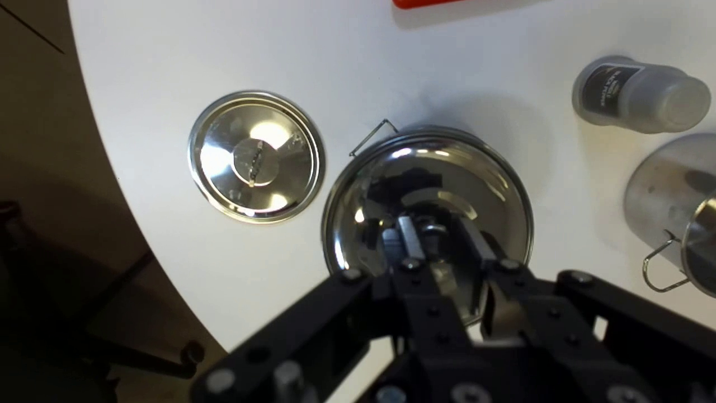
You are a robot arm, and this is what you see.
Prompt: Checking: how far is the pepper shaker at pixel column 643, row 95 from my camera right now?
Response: About 0.219 meters from the camera.

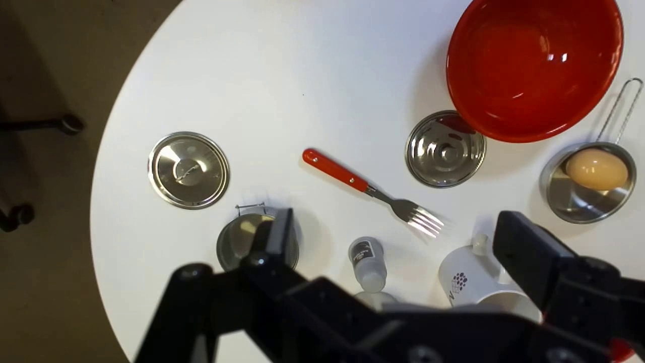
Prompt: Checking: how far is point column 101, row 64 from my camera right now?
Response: About 1.218 meters from the camera.

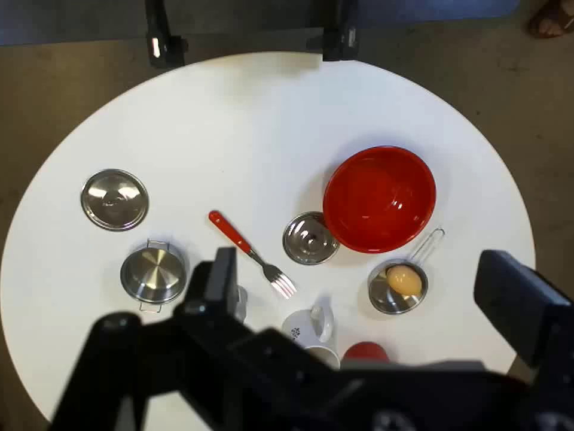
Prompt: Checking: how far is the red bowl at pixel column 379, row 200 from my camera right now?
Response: About 0.686 meters from the camera.

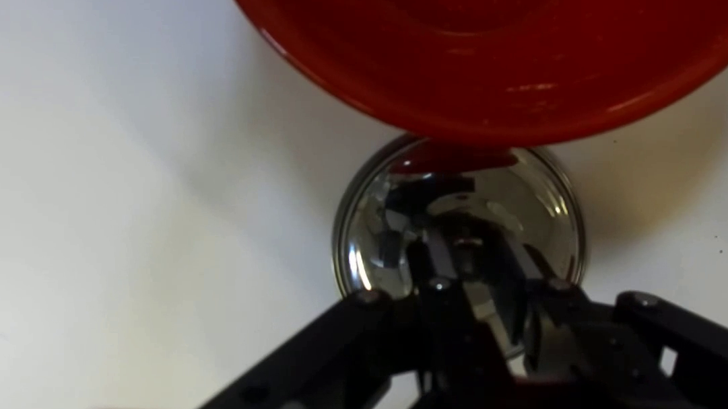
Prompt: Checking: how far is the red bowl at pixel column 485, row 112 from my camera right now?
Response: About 0.128 meters from the camera.

